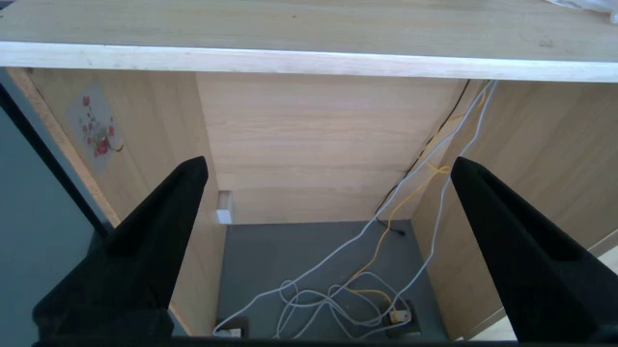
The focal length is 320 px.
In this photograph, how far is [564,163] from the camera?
2.161 feet

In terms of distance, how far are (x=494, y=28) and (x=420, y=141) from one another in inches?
30.26

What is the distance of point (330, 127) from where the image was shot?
0.949m

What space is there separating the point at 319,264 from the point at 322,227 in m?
0.157

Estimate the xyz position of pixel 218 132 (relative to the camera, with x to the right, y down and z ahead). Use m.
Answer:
(-0.255, -0.141, 0.924)

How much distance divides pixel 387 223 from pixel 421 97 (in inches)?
22.97

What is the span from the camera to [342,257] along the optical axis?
1.216m

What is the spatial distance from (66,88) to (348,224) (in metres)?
1.129

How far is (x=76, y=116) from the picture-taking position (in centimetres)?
28.4

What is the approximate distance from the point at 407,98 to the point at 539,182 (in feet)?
1.246

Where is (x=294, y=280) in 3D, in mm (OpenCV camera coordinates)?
(-48, 357, 1155)

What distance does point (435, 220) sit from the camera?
1134 millimetres

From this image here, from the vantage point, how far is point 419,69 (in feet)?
0.720

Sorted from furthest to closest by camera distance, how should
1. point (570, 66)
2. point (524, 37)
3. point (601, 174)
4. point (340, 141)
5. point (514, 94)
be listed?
point (340, 141) → point (514, 94) → point (601, 174) → point (524, 37) → point (570, 66)

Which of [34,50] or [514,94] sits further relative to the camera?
[514,94]

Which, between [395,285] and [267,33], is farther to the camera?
[395,285]

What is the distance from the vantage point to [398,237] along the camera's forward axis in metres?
1.280

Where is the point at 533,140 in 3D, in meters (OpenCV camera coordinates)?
(0.516, -0.095, 0.728)

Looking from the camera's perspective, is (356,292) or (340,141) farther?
(356,292)

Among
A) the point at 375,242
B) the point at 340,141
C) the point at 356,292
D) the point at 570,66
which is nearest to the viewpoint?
the point at 570,66

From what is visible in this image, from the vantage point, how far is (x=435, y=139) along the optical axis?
1.003m

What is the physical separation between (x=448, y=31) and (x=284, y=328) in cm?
102.3

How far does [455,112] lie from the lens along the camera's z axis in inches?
36.60
